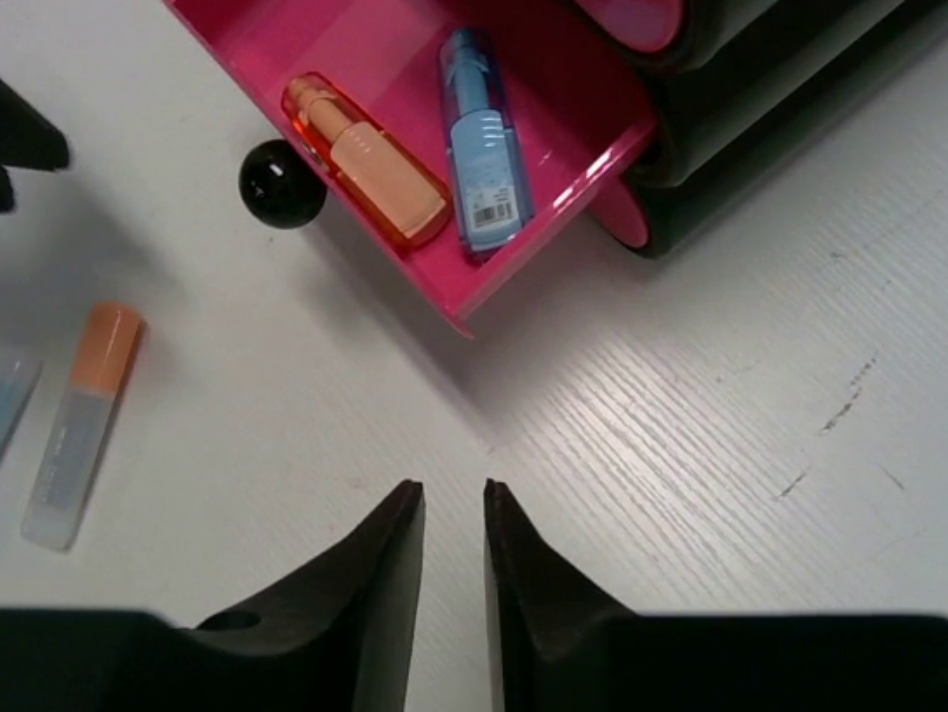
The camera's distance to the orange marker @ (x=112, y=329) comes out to 13 in.
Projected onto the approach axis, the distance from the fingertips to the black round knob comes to 5 in.
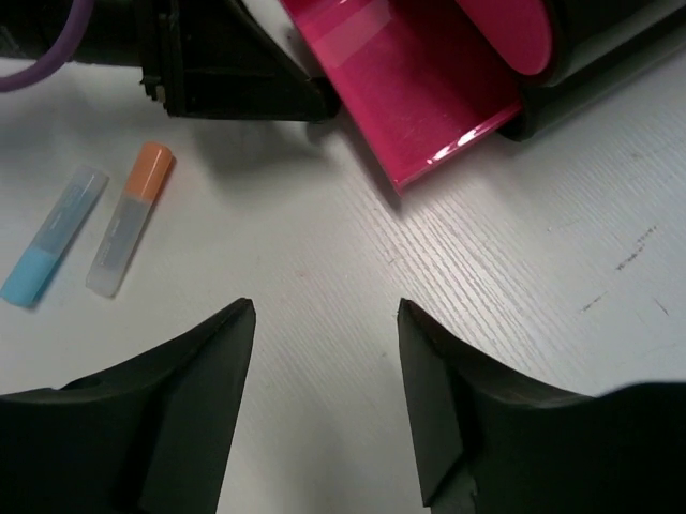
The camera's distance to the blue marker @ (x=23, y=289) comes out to 12 in.
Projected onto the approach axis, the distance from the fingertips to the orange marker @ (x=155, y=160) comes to 7 in.
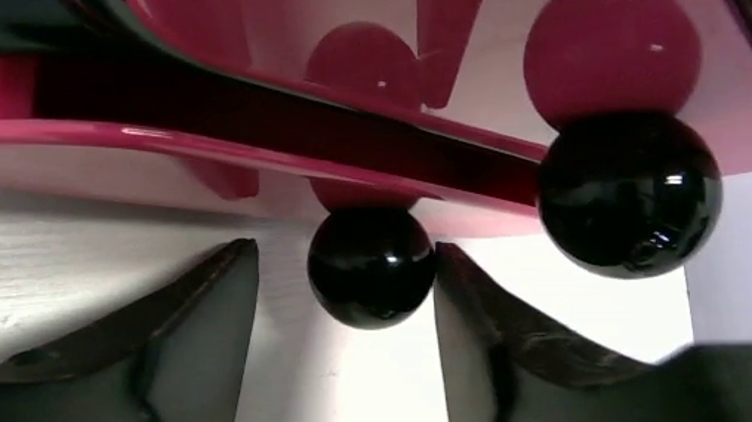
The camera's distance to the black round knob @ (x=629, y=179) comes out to 4 in.
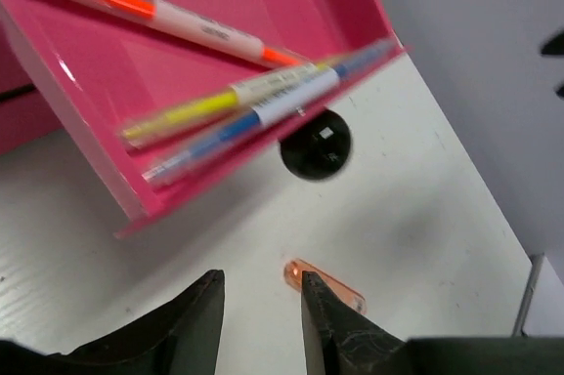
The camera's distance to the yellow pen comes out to 5 in.
